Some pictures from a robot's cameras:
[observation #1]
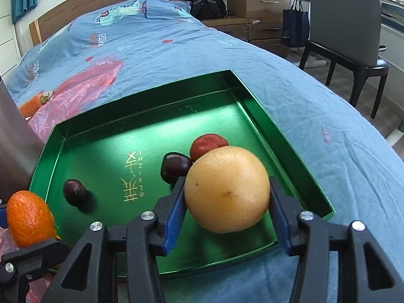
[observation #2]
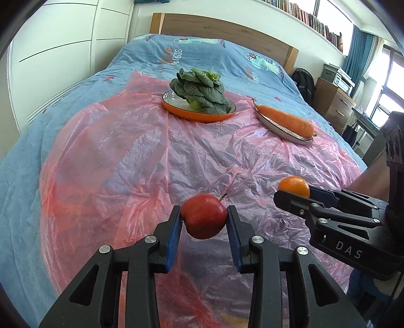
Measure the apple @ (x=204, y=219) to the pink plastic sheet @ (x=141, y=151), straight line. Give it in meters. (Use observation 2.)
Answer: 0.135 meters
